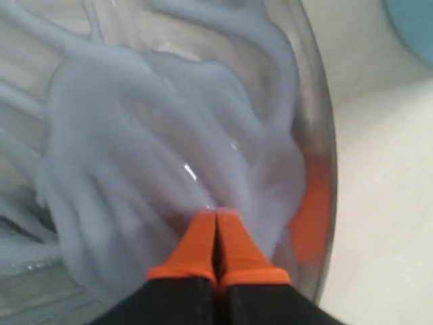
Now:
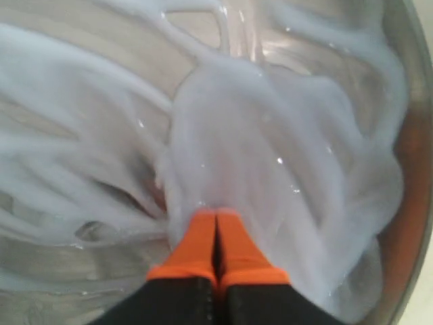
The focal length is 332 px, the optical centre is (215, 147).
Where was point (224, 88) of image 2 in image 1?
[104, 82]
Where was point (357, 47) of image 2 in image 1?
[242, 27]
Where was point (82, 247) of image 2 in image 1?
out of view
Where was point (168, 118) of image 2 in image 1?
[39, 123]
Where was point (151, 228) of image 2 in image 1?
[39, 252]
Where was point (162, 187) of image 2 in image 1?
[45, 206]
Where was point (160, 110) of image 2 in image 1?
[26, 114]
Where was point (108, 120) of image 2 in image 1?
out of view
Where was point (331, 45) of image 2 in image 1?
[215, 25]
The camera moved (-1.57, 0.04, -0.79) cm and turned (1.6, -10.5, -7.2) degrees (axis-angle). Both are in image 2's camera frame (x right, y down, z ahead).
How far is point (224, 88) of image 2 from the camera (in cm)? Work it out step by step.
Same point in image 1: (104, 82)
Lens distortion: small
With the camera's turn undone = (104, 82) rotated by (-1.6, 10.5, 7.2) degrees = (177, 85)
Disparity in x = 177 - 224 = -47 px
Pixels from centre = 177 - 215 = -38 px
Depth = (focal length × move right - pixels from centre × move ahead) / disparity = (332 × (-1.57) - (-38) × (-0.79)) / (-47) = (-521.24 - 30.02) / (-47) = -551.26 / (-47) = 11.7 cm
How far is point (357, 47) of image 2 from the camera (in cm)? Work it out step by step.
Same point in image 1: (242, 27)
Lens distortion: small
With the camera's turn undone = (242, 27) rotated by (-1.6, 10.5, 7.2) degrees = (319, 42)
Disparity in x = 319 - 357 = -38 px
Pixels from centre = 319 - 215 = 104 px
Depth = (focal length × move right - pixels from centre × move ahead) / disparity = (332 × (-1.57) - 104 × (-0.79)) / (-38) = (-521.24 - (-82.16)) / (-38) = -439.08 / (-38) = 11.6 cm
